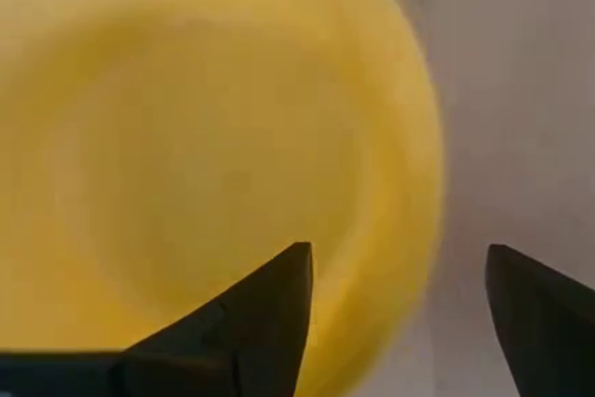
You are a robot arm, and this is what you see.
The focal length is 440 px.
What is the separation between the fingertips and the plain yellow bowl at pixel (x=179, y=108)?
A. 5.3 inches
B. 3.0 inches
B.
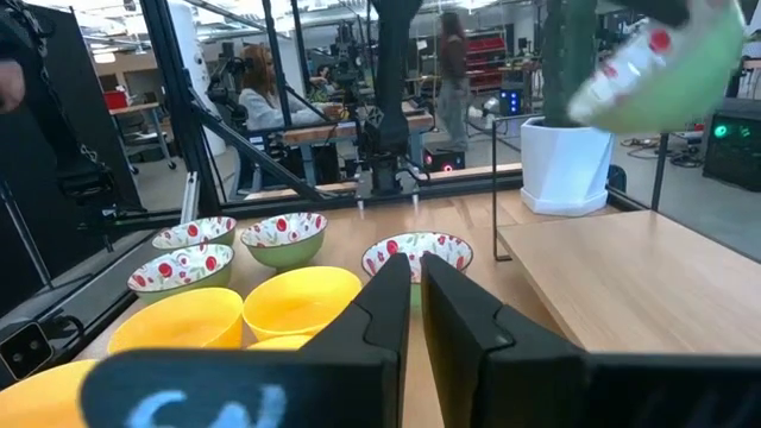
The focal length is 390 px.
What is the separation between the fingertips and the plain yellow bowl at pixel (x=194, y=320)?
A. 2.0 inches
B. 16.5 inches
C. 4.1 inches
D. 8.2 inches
B.
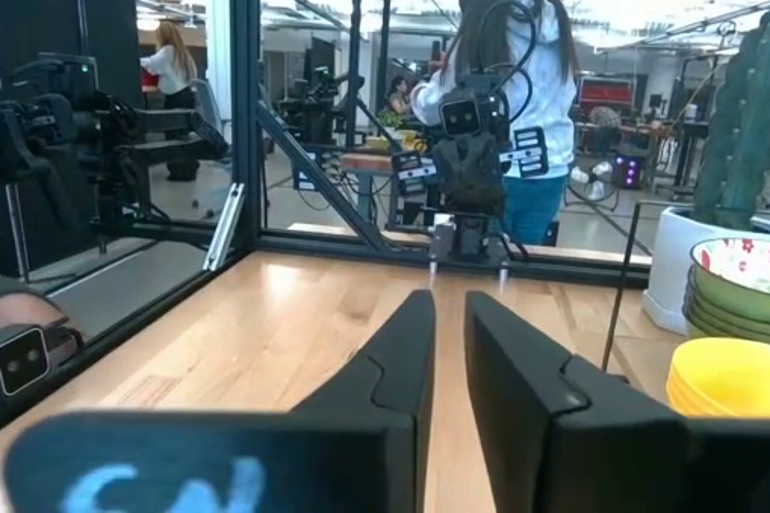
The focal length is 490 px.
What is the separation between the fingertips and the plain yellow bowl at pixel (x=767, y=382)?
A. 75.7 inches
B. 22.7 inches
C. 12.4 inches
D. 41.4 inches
C.
